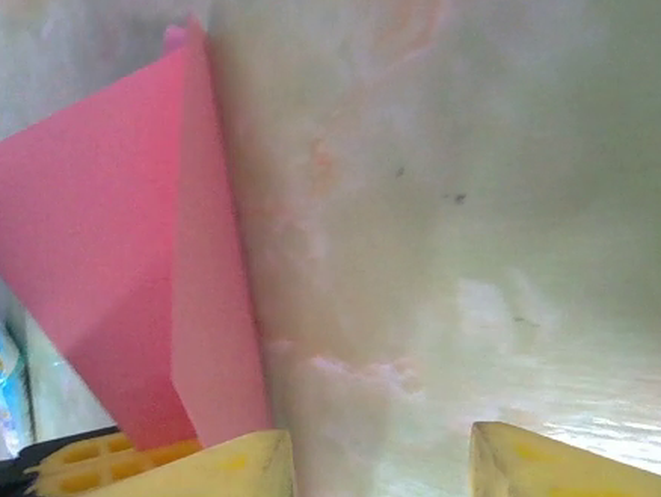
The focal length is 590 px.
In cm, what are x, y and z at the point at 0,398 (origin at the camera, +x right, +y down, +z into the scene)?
(-22.0, 10.0, 41.0)

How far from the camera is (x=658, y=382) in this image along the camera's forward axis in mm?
102

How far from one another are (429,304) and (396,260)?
0.043ft

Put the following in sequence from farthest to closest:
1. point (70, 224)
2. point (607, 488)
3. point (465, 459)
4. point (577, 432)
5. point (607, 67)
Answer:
point (70, 224) → point (465, 459) → point (577, 432) → point (607, 67) → point (607, 488)

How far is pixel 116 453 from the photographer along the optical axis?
0.608 ft

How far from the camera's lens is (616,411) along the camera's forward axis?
0.357 feet

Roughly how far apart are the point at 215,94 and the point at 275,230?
0.153 feet

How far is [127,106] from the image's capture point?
184mm

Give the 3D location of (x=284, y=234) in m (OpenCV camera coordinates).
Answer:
(-0.013, -0.004, 0.172)

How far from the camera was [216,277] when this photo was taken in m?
0.178

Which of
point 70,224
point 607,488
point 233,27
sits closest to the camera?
point 607,488

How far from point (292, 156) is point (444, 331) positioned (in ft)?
0.207

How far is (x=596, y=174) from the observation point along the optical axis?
10.1cm

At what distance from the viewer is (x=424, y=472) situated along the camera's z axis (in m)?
0.151

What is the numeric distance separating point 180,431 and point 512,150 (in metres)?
0.135

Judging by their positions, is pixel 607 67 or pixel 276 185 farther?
pixel 276 185

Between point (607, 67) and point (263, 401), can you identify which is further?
point (263, 401)

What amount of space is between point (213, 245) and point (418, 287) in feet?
0.225

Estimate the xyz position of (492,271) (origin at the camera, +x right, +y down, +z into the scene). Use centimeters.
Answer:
(3.4, 0.5, 12.2)

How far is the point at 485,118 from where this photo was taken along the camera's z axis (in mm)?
115

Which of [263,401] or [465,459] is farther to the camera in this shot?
[263,401]

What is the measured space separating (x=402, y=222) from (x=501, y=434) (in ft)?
0.207

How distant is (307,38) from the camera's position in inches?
5.77
